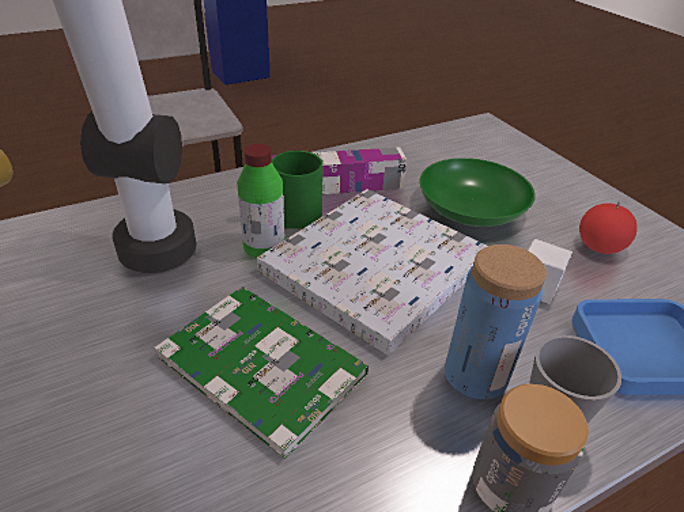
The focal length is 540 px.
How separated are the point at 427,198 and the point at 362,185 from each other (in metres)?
0.108

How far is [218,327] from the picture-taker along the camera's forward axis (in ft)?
1.799

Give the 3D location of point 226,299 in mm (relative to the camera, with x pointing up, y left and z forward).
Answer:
(-47, 125, 581)

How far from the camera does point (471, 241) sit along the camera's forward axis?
2.186 feet

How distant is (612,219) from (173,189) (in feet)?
1.905

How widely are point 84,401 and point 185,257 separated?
0.207 meters

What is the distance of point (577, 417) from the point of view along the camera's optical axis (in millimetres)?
384

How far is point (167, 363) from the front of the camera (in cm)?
52.6

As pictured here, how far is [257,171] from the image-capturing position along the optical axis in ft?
1.959

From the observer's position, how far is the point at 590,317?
23.59 inches

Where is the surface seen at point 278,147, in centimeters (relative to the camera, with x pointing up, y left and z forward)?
(57.1, 33.7, 285.1)

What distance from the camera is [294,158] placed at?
71.5cm

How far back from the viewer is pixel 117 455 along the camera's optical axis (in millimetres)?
449

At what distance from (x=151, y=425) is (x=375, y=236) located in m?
0.334

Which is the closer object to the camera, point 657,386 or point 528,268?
point 528,268

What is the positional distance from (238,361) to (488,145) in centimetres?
59.9

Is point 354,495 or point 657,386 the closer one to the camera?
point 354,495

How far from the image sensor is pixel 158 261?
0.618 m

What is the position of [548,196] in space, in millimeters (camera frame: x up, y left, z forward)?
(87, -301, 797)

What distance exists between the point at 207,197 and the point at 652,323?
0.575 m
